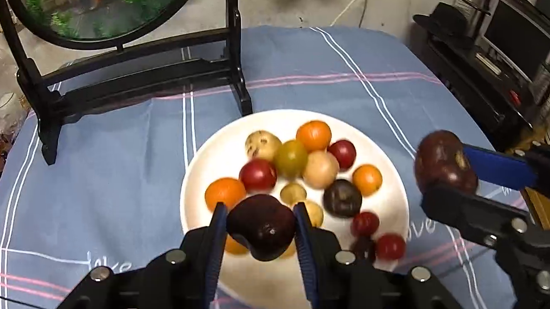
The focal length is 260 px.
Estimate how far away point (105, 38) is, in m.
0.289
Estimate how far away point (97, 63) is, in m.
0.309
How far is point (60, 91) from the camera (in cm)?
41.1
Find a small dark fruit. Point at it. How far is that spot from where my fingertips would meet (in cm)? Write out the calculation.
Where the fingertips would meet: pixel (258, 210), depth ≈ 13.1 cm
Small dark fruit: pixel (261, 227), depth ≈ 10.5 cm
Forward = object depth - fingertip depth = 10.5 - 13.1 = -2.6 cm
Right of the fingertips ≈ 0.1 cm
Down from the fingertips ≈ 0.1 cm
Distance = √(forward² + right² + down²) = √((-2.6)² + 0.1² + 0.1²) = 2.6 cm
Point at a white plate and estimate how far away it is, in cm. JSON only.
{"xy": [214, 166], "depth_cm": 29.7}
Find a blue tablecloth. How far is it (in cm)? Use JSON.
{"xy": [113, 195], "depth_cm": 28.1}
